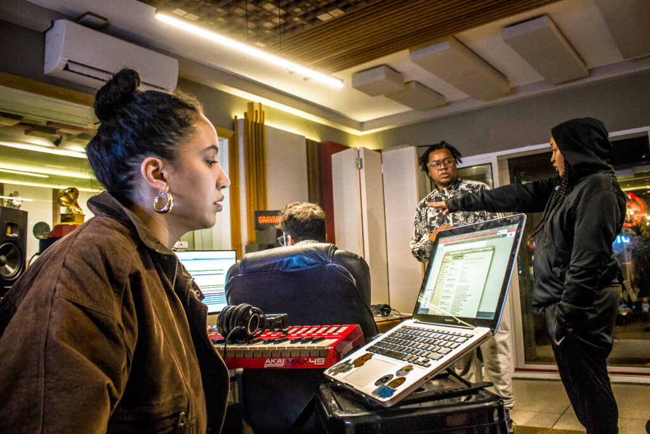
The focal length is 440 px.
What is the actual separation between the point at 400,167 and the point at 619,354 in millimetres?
2953

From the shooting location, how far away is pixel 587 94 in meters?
4.73

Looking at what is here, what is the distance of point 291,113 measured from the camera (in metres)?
5.37

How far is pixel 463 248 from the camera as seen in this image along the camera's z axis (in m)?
1.16

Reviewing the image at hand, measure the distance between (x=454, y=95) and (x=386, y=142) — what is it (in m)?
1.17

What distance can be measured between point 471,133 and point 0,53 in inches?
185

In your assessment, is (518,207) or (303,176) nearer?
(518,207)

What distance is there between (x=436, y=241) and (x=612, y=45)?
4.12 meters

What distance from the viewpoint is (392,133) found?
6129 mm

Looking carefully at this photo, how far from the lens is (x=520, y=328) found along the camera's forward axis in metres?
4.83

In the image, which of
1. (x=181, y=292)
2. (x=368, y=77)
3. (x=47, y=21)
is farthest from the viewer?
(x=368, y=77)

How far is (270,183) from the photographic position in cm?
476

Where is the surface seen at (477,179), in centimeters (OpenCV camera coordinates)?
(185, -46, 538)

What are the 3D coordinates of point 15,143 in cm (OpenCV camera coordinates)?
(-227, -54, 324)

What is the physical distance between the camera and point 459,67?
14.1 feet

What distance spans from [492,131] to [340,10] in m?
2.66

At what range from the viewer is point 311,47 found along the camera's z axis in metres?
3.94

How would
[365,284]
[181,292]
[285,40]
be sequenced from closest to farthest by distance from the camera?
1. [181,292]
2. [365,284]
3. [285,40]

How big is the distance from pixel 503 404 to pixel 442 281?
406 millimetres

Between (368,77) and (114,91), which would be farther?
(368,77)

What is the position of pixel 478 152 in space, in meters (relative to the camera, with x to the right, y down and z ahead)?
(1.87, -0.78, 5.36)

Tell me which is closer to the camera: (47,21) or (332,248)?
(332,248)

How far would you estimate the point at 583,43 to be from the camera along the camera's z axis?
416 cm
